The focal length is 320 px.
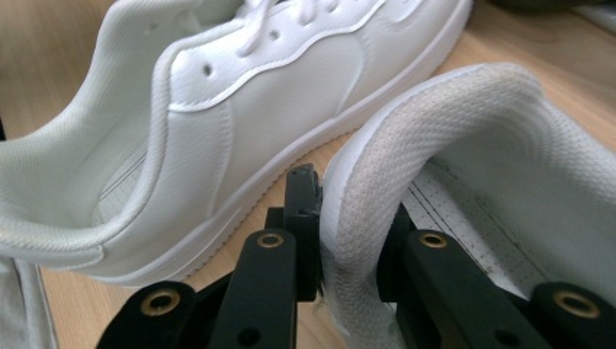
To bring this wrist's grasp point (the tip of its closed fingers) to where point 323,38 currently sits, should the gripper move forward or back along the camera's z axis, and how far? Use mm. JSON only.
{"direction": "forward", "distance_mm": 19}

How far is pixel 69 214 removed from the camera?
0.534 ft

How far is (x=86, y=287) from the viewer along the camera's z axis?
0.651 feet

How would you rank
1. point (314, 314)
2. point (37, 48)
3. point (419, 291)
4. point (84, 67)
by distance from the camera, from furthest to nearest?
point (37, 48) → point (84, 67) → point (314, 314) → point (419, 291)

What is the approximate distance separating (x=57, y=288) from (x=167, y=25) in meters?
0.185

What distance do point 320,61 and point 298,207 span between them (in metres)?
0.077

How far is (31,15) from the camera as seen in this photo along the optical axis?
1.033 feet

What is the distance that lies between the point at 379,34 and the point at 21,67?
332mm

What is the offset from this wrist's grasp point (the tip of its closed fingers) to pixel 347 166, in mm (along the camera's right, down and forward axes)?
(1, -8, -37)

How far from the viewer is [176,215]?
133 mm

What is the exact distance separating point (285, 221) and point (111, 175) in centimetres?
15.3

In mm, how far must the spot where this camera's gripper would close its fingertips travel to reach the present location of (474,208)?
63

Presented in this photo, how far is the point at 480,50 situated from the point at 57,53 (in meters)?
0.349

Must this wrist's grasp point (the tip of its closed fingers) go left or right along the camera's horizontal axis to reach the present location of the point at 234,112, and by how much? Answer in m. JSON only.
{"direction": "left", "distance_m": 0.036}

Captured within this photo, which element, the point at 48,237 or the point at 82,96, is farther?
the point at 82,96

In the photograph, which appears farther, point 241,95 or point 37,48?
point 37,48

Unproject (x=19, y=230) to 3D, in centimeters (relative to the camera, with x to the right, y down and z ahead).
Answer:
(-9.9, 1.9, 10.8)

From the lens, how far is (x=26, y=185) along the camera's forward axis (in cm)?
13.5

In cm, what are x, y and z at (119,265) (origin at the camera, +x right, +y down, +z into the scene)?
(-8.3, 4.0, 13.9)

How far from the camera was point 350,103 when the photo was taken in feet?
0.536

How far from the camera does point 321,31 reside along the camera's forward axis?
0.130 metres

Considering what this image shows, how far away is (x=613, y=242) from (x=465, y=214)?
0.049 meters

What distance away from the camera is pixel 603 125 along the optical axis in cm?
16.6

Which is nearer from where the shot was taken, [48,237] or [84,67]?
[48,237]

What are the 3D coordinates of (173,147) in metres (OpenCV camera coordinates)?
(-0.048, -0.010, 0.114)

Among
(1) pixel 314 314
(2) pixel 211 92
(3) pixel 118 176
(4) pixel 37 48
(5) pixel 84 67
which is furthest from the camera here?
(4) pixel 37 48

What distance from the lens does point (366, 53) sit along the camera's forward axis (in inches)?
5.75
